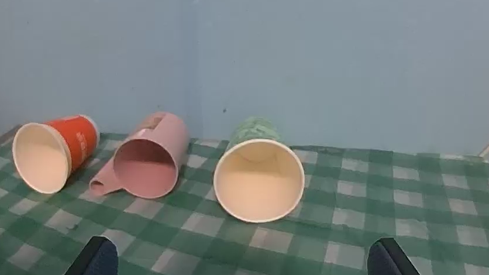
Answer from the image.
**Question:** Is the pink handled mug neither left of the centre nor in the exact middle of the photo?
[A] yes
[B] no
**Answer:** [B]

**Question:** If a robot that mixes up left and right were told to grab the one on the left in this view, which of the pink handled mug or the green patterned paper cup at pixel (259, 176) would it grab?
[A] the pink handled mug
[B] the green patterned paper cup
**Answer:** [B]

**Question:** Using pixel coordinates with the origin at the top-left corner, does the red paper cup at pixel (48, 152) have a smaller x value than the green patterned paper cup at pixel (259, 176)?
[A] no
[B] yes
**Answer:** [B]

